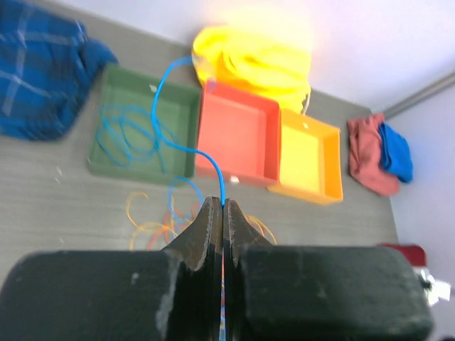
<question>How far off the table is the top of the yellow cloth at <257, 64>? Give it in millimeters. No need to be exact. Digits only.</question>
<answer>134</answer>
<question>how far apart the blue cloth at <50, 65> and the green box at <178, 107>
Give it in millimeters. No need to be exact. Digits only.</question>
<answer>248</answer>
